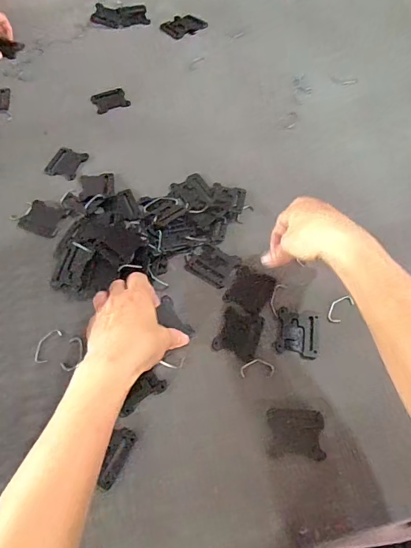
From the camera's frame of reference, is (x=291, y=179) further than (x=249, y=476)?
Yes

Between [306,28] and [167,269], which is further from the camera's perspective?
[306,28]

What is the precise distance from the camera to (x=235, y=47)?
0.69 m

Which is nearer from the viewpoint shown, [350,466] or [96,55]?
[350,466]

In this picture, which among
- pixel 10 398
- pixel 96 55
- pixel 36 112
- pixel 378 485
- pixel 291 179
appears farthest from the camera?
pixel 96 55

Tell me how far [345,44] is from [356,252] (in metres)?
0.50

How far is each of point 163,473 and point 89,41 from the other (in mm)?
692

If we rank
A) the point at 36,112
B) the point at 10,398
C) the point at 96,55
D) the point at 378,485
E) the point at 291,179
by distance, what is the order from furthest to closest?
the point at 96,55
the point at 36,112
the point at 291,179
the point at 10,398
the point at 378,485

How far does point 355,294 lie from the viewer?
0.32 metres

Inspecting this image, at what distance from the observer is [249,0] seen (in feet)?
2.54

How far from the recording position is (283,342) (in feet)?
1.37

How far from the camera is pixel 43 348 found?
1.353 feet

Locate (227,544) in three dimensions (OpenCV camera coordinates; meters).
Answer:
(0.017, 0.219, 0.329)

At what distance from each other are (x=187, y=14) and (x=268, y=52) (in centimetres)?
18.3

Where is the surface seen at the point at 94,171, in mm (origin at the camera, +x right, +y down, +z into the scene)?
(-148, -138, 543)

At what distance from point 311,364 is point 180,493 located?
170 millimetres

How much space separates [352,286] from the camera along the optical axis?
32.2 centimetres

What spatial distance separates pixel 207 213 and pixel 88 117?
0.864ft

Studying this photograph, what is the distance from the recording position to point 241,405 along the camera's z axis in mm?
383

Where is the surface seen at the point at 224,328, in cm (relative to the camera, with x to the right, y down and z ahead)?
(2.0, 5.7, 42.5)

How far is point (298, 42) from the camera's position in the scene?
686mm

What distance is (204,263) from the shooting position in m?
0.47

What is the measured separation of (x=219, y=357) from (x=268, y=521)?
146 mm
